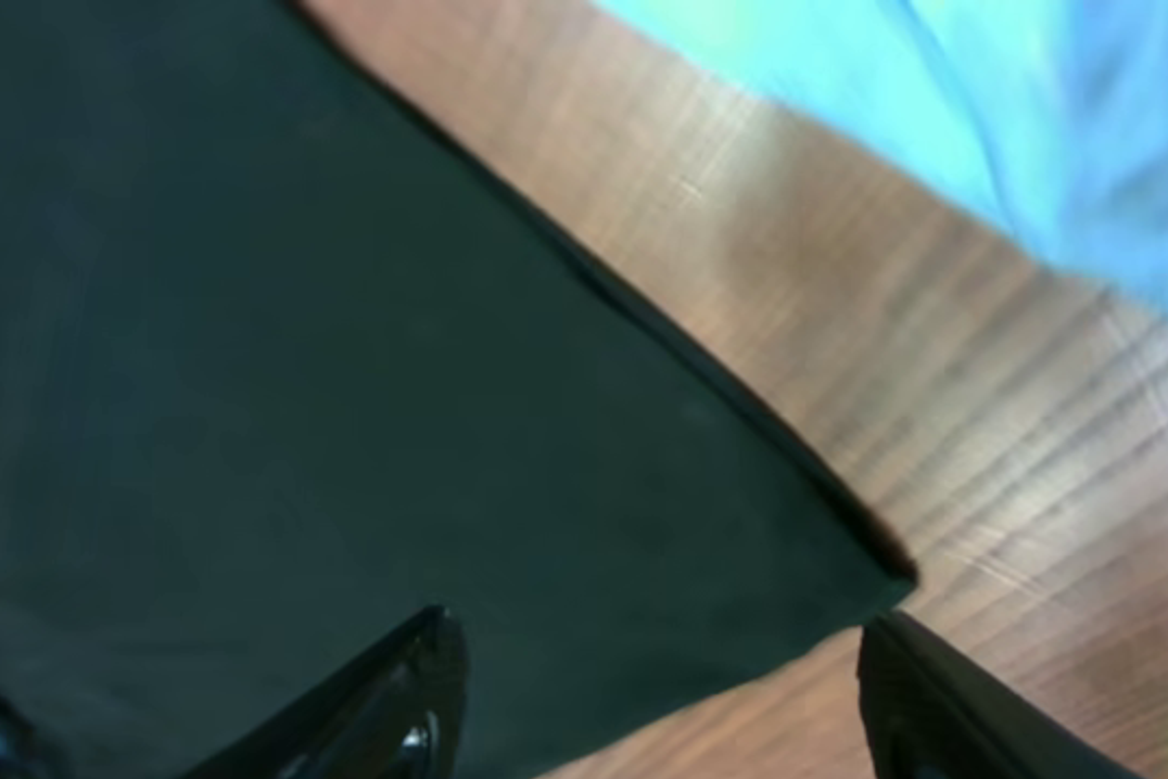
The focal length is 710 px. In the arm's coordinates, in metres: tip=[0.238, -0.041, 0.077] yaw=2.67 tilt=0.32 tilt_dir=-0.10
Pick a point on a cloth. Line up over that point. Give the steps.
Cloth: pixel (1136, 129)
Spot straight below the gripper: (773, 353)
Error right in the picture: about 0.056 m
Error up in the picture: about 0.057 m
Picture right, in the arm's axes = (cos(yaw), sin(yaw)) = (cos(2.67), sin(2.67)) = (-0.891, 0.454)
Picture up, in the arm's axes = (-sin(yaw), cos(yaw)) = (-0.454, -0.891)
Move = error right * picture right + error up * picture up = 0.056 * (-0.891, 0.454) + 0.057 * (-0.454, -0.891) = (-0.076, -0.025) m
New position = tip + move = (0.238, -0.041) + (-0.076, -0.025) = (0.162, -0.066) m
Length of the move = sqrt((-0.076)^2 + (-0.025)^2) = 0.080 m
Lined up before the move (within 0.02 m)? 0.080 >= 0.02, so no
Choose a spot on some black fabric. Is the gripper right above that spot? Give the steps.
Black fabric: pixel (341, 411)
Spot straight below the gripper: (773, 353)
Error right in the picture: about -0.136 m
Error up in the picture: about -0.044 m
Picture right, in the arm's axes = (cos(yaw), sin(yaw)) = (cos(2.67), sin(2.67)) = (-0.891, 0.454)
Picture up, in the arm's axes = (-sin(yaw), cos(yaw)) = (-0.454, -0.891)
Move = error right * picture right + error up * picture up = -0.136 * (-0.891, 0.454) + (-0.044) * (-0.454, -0.891) = (0.141, -0.023) m
New position = tip + move = (0.238, -0.041) + (0.141, -0.023) = (0.379, -0.064) m
Length of the move = sqrt(0.141^2 + (-0.023)^2) = 0.143 m
Lined up (within 0.02 m)? 0.143 >= 0.02, so no
